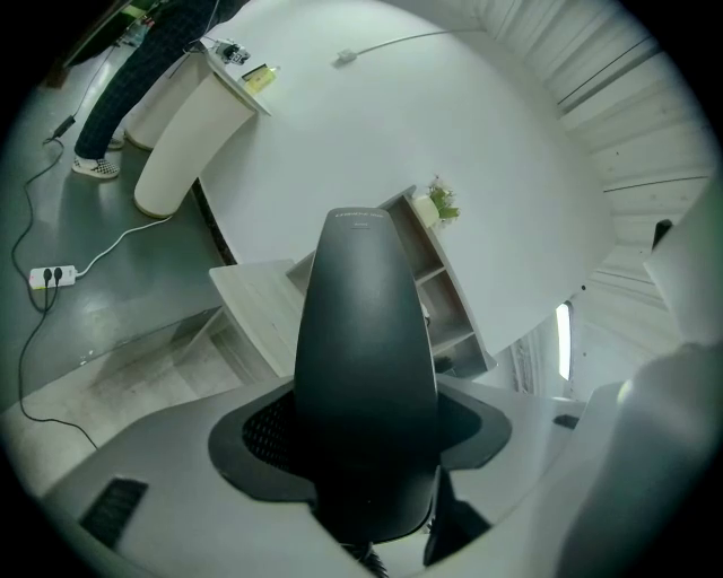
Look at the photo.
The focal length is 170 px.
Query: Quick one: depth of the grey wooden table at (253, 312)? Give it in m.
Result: about 0.421 m
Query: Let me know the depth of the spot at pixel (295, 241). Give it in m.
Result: about 0.795 m
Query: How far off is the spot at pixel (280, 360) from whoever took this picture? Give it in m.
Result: about 0.417 m
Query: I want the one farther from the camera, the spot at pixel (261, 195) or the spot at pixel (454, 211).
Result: the spot at pixel (261, 195)
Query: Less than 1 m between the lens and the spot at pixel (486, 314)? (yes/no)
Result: yes
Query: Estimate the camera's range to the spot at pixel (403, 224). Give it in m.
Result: about 0.682 m
